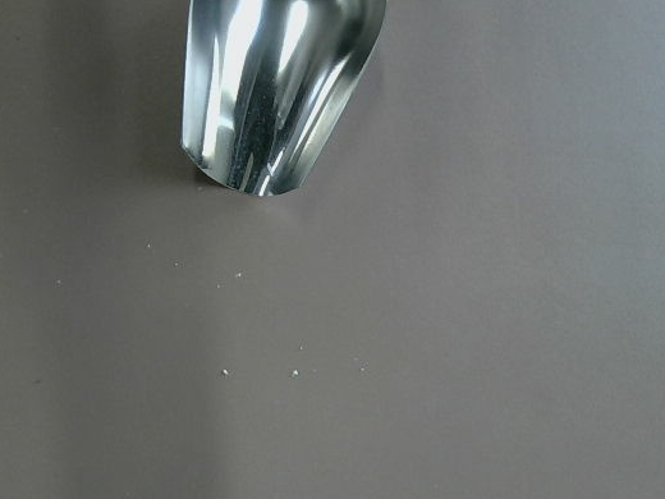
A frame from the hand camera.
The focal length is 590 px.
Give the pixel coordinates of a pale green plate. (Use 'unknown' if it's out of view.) unknown
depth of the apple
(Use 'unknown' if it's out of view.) unknown
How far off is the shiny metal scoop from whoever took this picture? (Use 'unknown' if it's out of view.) Approx. 308 millimetres
